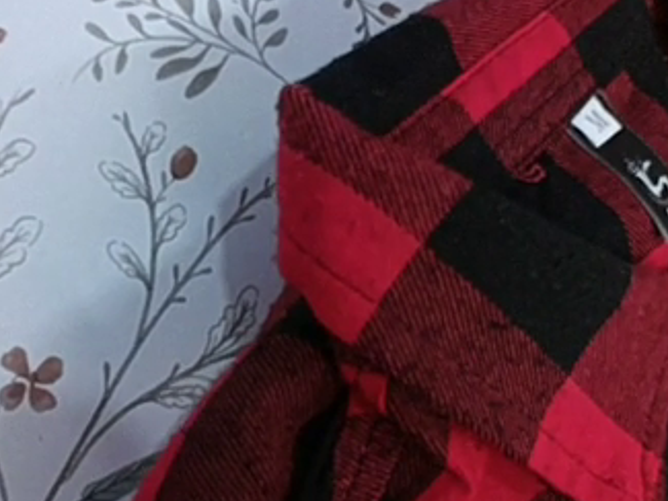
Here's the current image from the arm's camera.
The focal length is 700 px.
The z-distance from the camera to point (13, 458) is 12.6 cm.
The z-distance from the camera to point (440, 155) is 13.0 cm.
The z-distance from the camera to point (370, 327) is 11.0 cm.
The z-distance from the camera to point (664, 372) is 13.5 cm.
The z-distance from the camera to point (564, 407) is 12.0 cm.
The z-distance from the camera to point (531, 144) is 14.2 cm.
